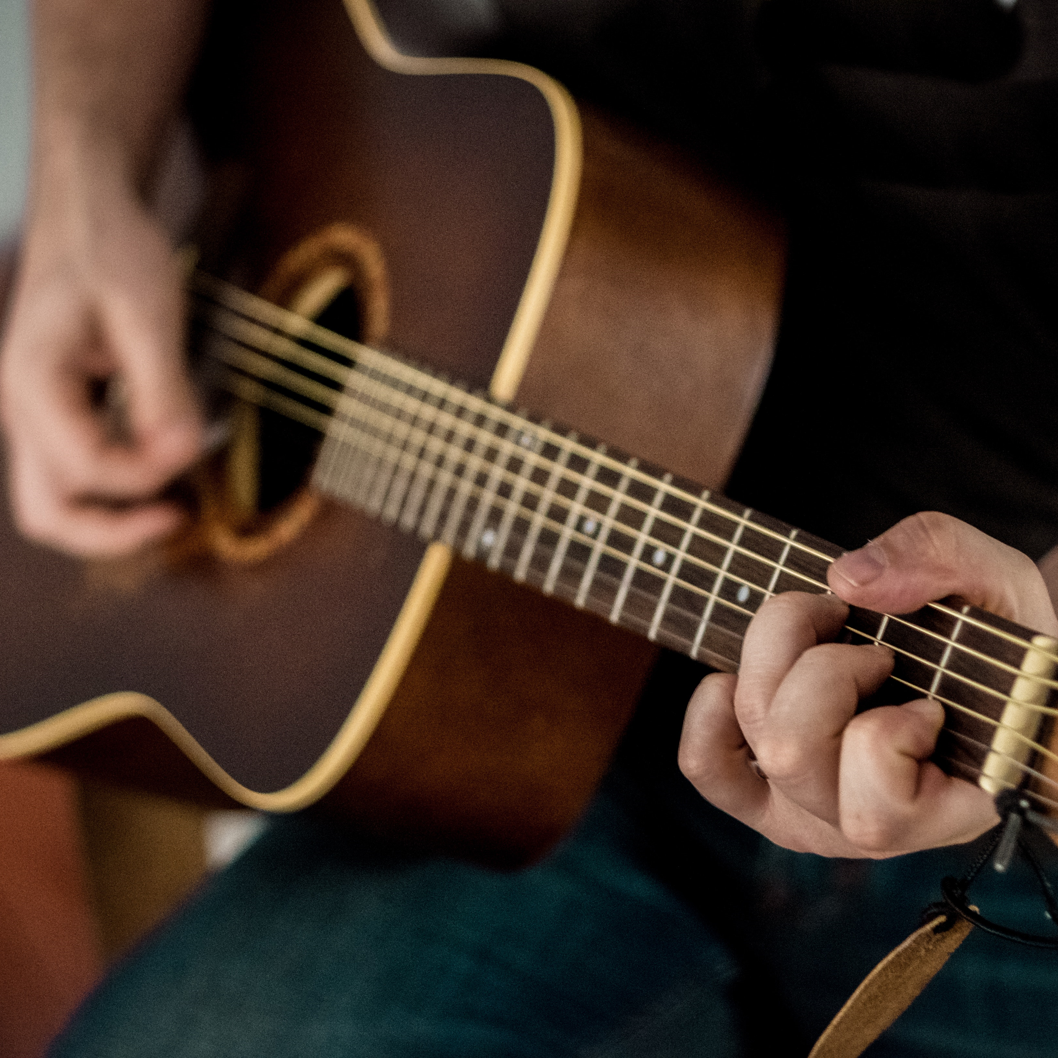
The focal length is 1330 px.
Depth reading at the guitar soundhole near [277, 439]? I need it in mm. 457 millimeters
